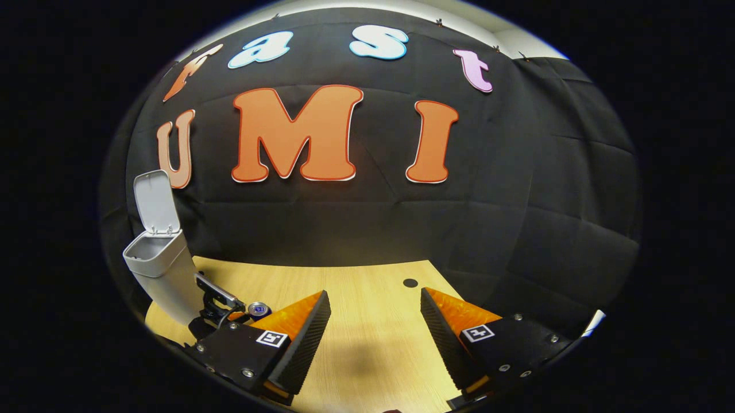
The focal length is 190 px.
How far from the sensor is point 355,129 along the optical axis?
531mm

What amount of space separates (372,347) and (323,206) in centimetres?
54.8

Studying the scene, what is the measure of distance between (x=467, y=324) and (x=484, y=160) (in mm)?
835

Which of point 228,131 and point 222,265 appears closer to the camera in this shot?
point 228,131

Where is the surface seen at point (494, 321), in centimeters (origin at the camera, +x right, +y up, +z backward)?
(6.9, -6.8, -6.5)

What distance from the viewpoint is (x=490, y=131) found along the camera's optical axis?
629mm

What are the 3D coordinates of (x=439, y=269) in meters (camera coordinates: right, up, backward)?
(0.384, -0.352, -0.902)

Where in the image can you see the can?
(259, 310)

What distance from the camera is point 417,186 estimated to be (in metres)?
0.665

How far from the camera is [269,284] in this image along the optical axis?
63.6 cm

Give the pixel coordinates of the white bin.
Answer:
(161, 264)

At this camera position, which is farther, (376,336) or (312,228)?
(312,228)

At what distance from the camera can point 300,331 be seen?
8.2 centimetres

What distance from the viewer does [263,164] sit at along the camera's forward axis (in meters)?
0.509

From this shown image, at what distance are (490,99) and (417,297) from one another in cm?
104.6

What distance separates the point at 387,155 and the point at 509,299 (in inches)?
45.17

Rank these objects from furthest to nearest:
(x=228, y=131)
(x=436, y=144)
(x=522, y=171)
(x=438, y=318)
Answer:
(x=522, y=171), (x=436, y=144), (x=228, y=131), (x=438, y=318)

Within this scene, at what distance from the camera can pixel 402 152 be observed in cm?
59.7

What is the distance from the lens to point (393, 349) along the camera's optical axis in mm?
395
